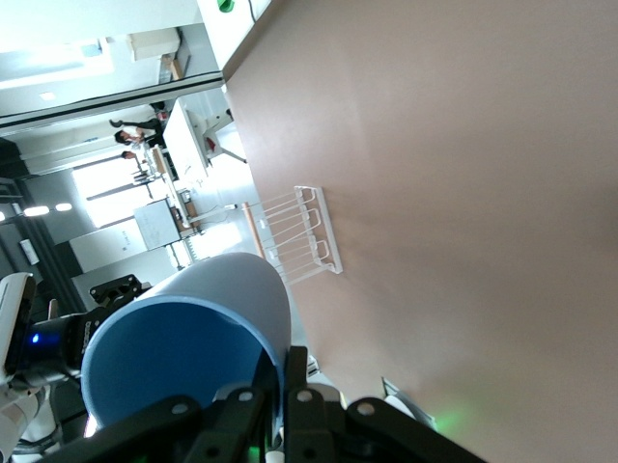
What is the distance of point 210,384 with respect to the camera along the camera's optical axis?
0.207 meters

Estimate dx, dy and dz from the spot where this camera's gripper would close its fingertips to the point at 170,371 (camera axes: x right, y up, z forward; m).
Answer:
(-0.063, -0.013, 0.030)

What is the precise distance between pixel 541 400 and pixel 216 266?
1.805 feet

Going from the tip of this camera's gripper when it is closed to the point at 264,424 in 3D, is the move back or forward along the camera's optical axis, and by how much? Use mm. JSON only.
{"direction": "back", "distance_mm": 44}

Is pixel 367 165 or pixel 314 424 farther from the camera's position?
pixel 367 165

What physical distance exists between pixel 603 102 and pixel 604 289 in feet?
0.618

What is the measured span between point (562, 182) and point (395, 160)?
266 millimetres

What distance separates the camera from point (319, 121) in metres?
0.778

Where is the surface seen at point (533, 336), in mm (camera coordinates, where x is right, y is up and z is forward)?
(292, -136, 487)

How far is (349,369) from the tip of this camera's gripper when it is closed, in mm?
1139

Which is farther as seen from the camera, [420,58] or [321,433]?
[420,58]

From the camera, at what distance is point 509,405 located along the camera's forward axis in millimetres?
580

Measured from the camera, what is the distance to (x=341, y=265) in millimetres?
959

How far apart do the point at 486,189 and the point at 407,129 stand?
15.2 centimetres

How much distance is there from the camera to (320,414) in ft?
0.357

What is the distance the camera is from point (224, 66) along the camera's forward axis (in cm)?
118.0

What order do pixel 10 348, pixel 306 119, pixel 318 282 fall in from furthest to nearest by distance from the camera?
1. pixel 318 282
2. pixel 306 119
3. pixel 10 348

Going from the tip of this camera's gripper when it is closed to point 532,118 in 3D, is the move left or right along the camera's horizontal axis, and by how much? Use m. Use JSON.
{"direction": "right", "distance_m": 0.238}

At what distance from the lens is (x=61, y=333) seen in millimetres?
447

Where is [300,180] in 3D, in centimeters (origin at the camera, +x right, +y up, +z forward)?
(-2.8, 13.7, 98.4)

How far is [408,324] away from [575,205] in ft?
1.471

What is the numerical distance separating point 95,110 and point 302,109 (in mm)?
691

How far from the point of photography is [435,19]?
0.437 m

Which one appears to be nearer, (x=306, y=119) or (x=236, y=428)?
(x=236, y=428)

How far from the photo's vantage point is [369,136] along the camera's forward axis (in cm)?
64.3

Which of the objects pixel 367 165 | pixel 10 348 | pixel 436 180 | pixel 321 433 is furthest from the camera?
pixel 367 165

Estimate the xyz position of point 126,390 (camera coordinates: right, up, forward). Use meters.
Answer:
(-0.083, -0.071, 0.167)
